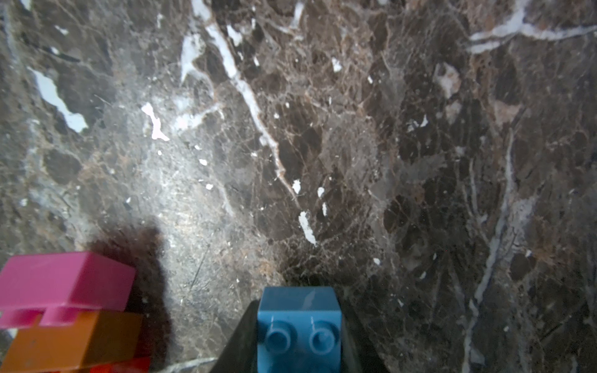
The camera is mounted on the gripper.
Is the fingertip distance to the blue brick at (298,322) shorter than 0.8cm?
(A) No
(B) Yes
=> A
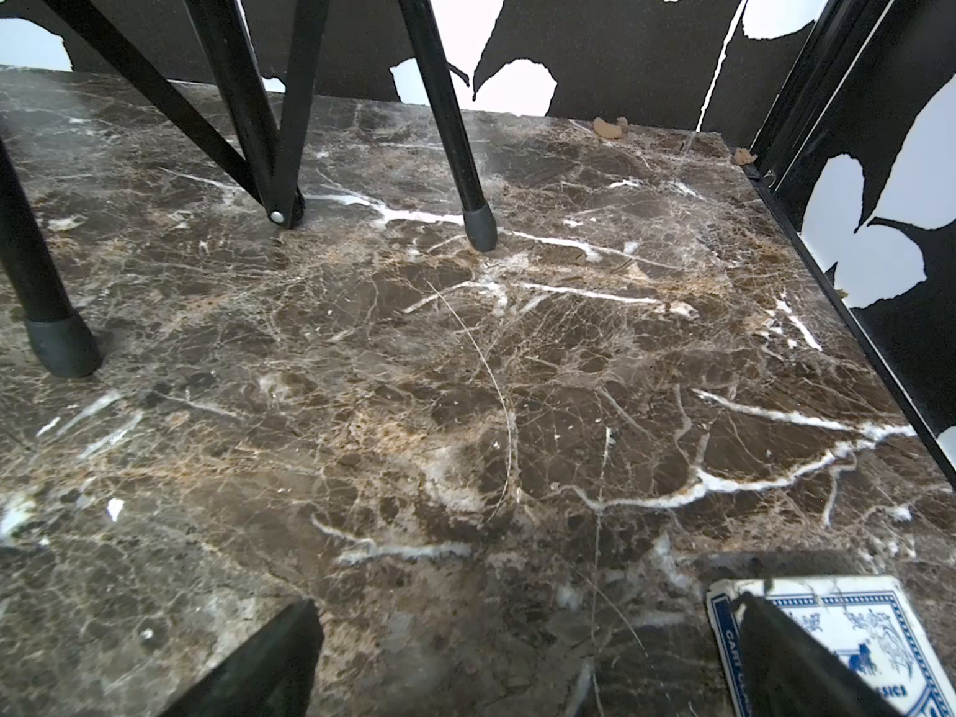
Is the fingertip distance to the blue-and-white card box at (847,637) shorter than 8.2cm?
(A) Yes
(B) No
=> B
